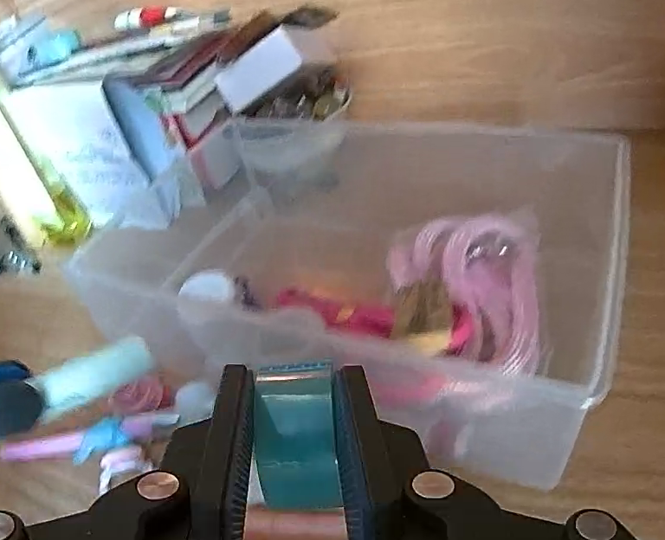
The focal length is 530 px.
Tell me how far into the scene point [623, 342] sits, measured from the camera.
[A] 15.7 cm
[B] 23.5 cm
[B] 23.5 cm

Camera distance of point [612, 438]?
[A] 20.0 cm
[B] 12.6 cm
[A] 20.0 cm

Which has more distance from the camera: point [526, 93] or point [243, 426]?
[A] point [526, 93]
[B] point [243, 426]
[A] point [526, 93]

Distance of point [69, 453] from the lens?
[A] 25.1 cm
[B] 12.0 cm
[A] 25.1 cm

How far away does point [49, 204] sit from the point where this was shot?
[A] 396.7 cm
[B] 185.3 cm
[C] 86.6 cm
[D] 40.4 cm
[D] 40.4 cm

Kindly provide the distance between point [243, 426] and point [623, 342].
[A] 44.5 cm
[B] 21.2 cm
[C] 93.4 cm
[B] 21.2 cm

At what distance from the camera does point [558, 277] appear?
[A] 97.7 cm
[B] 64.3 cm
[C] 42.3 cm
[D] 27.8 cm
[D] 27.8 cm

